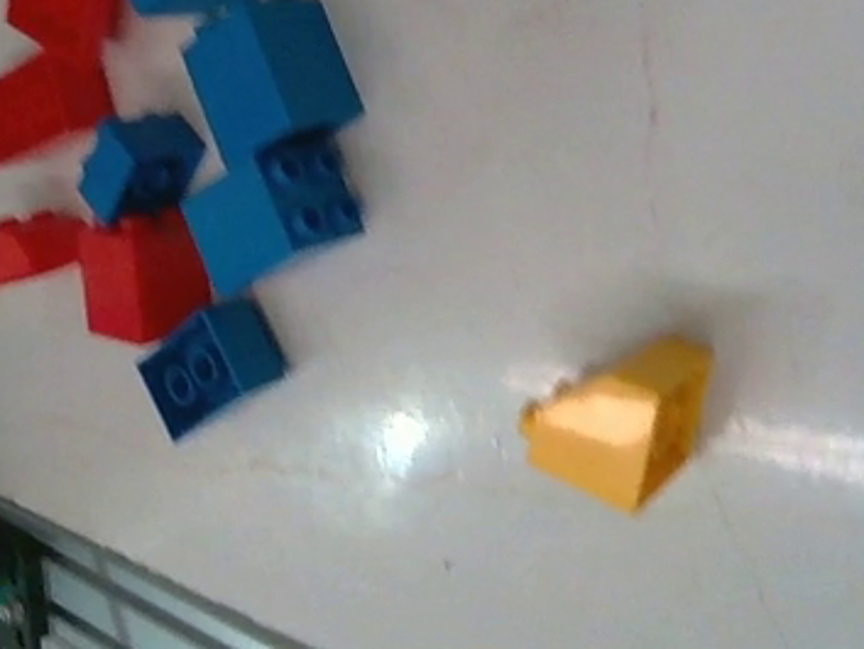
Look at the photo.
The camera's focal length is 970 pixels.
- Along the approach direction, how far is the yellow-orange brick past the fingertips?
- 10 centimetres
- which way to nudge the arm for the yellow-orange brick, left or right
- Right
